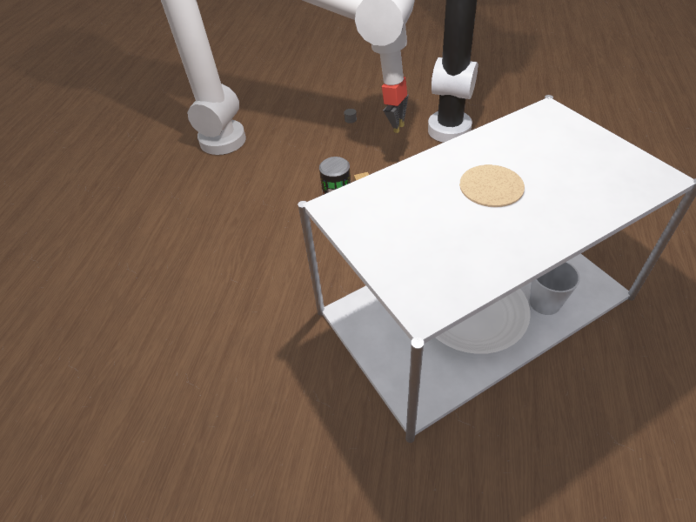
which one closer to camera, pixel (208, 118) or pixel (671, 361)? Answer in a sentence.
Looking at pixel (208, 118) and pixel (671, 361), what sits nearer the lens is pixel (671, 361).

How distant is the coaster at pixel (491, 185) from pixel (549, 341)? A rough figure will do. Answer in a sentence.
The direct distance between pixel (549, 341) and the coaster at pixel (491, 185) works out to 32 cm.

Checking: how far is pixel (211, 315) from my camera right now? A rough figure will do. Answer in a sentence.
The camera's distance to pixel (211, 315) comes out to 98 cm.

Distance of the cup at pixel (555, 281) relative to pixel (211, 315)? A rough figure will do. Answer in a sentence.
The direct distance between pixel (211, 315) and the cup at pixel (555, 281) works out to 65 cm.

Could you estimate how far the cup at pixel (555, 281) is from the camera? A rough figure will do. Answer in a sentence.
Relative to the camera, the cup at pixel (555, 281) sits at a depth of 93 cm.

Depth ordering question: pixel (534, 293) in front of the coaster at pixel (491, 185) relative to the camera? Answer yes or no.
No.

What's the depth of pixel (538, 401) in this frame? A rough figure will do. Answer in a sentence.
Looking through the camera, pixel (538, 401) is about 82 cm away.

